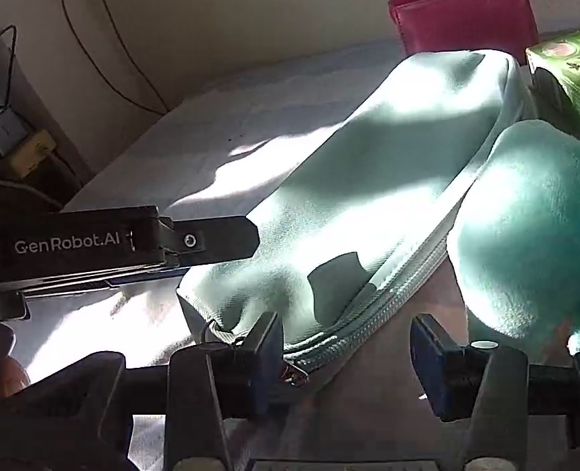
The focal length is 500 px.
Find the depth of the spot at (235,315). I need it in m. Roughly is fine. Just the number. 0.20
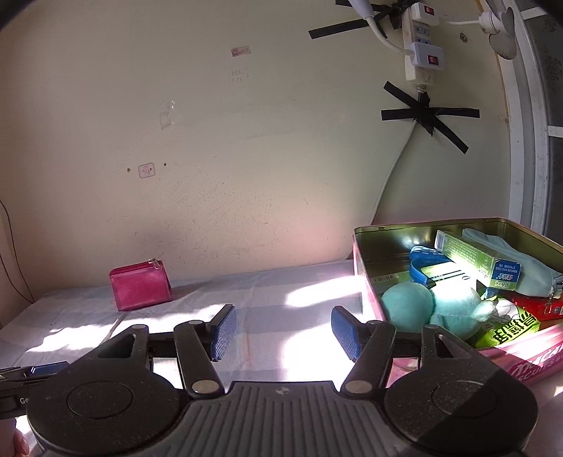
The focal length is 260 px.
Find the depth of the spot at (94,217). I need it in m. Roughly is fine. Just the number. 0.43
